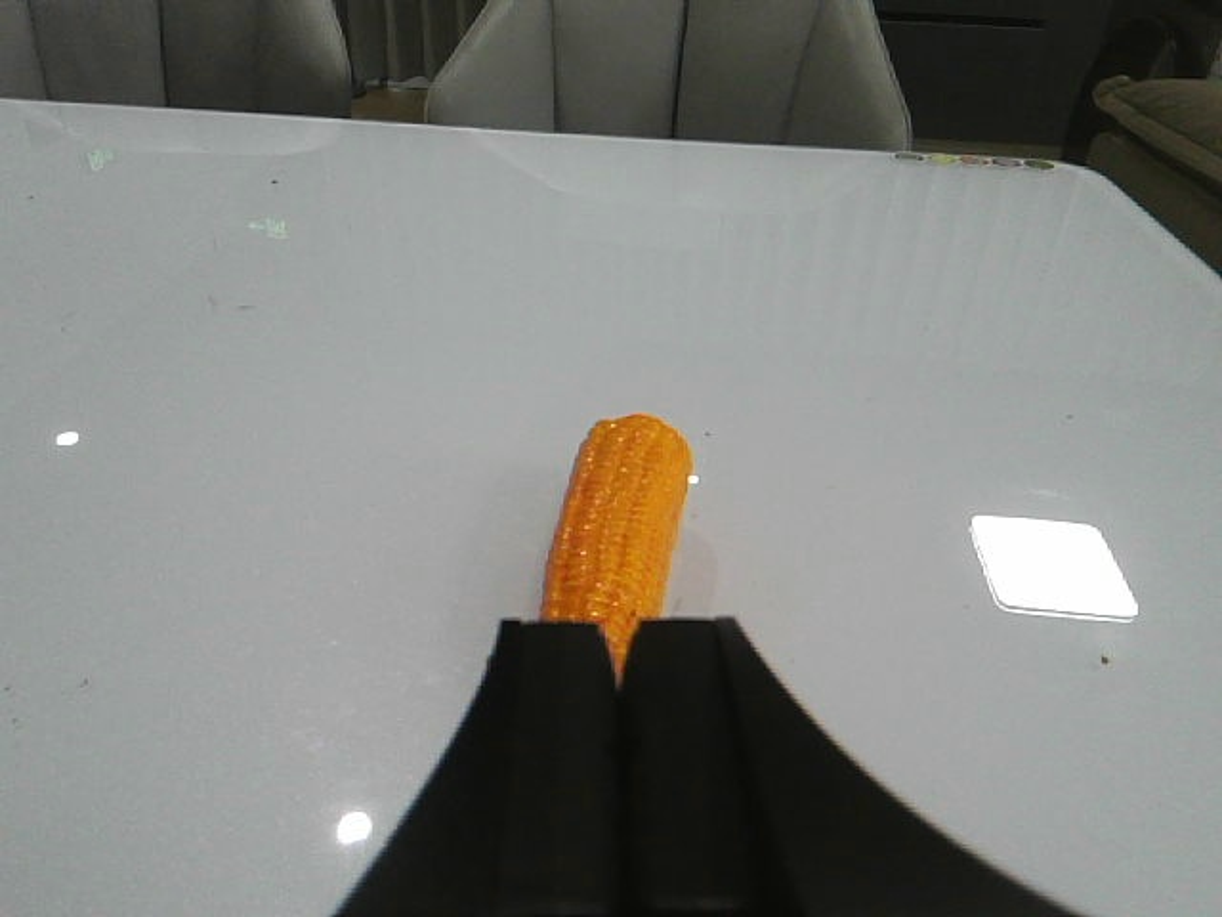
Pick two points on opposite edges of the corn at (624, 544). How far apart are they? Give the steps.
Real span ≈ 4.2 cm
Opposite edges: (556, 528), (673, 556)
Apparent span = √((673 − 556)² + (556 − 528)²) = 120 px
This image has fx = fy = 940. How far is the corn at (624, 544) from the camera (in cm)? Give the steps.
Depth = focal length × real span / apparent span = 940 × 4.2 / 120 = 32.9 cm
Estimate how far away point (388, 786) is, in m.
0.281
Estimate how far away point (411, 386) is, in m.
0.475
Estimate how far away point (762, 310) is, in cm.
56.6
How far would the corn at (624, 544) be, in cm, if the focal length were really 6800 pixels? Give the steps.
Depth = focal length × real span / apparent span = 6800 × 4.2 / 120 = 238.0 cm
